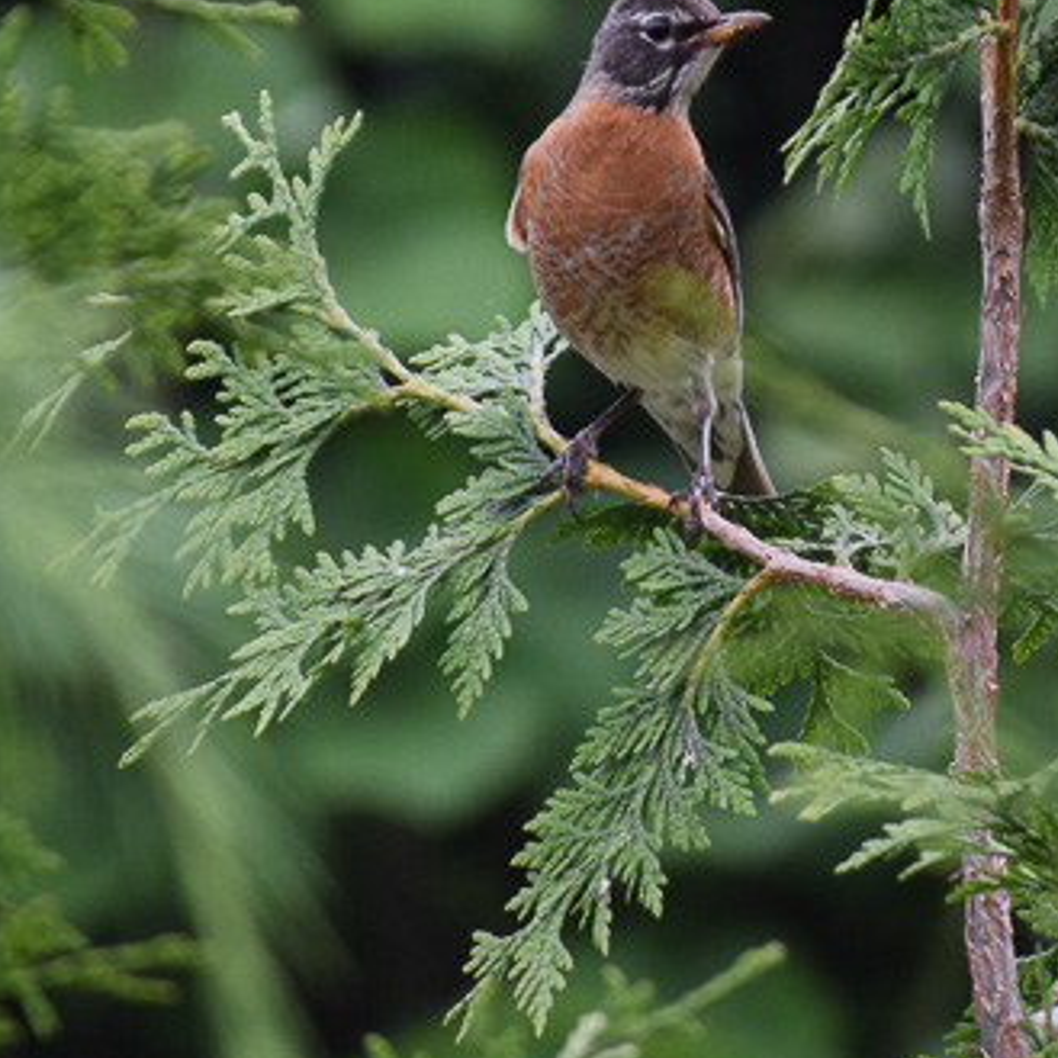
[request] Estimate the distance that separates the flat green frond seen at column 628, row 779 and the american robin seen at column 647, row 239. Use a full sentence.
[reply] The distance from the flat green frond seen at column 628, row 779 to the american robin seen at column 647, row 239 is 411 mm.
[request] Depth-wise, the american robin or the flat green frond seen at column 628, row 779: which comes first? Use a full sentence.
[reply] In this photo, of the american robin and the flat green frond seen at column 628, row 779, the one closer to the camera is the flat green frond.
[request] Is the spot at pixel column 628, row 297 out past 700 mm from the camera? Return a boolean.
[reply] True
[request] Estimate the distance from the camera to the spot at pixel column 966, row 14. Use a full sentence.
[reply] The picture puts the spot at pixel column 966, row 14 at a depth of 976 mm.
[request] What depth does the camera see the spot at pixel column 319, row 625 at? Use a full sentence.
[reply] From the lens, the spot at pixel column 319, row 625 is about 1020 mm away.
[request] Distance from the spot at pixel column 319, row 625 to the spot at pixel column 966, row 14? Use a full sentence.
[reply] Taking depth into account, the spot at pixel column 966, row 14 and the spot at pixel column 319, row 625 are 259 mm apart.
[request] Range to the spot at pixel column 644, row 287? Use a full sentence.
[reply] From the viewpoint of this photo, the spot at pixel column 644, row 287 is 1373 mm away.
